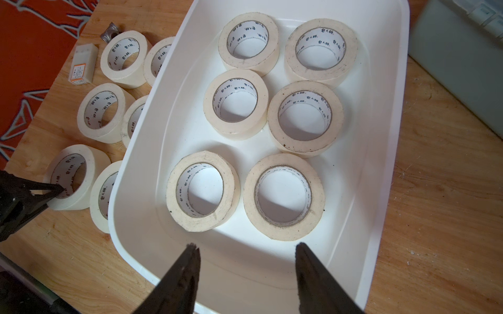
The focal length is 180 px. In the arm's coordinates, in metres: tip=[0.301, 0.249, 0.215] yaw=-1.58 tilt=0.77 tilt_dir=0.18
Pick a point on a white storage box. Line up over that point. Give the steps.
White storage box: pixel (386, 136)
Spot straight below the gripper: (267, 227)
Error right in the image ~ 0.141 m
Error up in the image ~ 0.098 m
Image right, in the arm's axes = (cos(yaw), sin(yaw)) = (cos(-1.58), sin(-1.58)) = (-0.009, -1.000)
Image up, in the arm's axes = (-sin(yaw), cos(yaw)) = (1.000, -0.009)
Move = error right * image right + error up * image up = 0.141 * (-0.009, -1.000) + 0.098 * (1.000, -0.009) = (0.097, -0.142) m
Goal = tip + move = (0.301, 0.249) + (0.097, -0.142) = (0.398, 0.107) m
Distance to move = sqrt(0.097**2 + (-0.142)**2) = 0.172 m
Lined up before the move (within 0.02 m)? 0.172 >= 0.02, so no
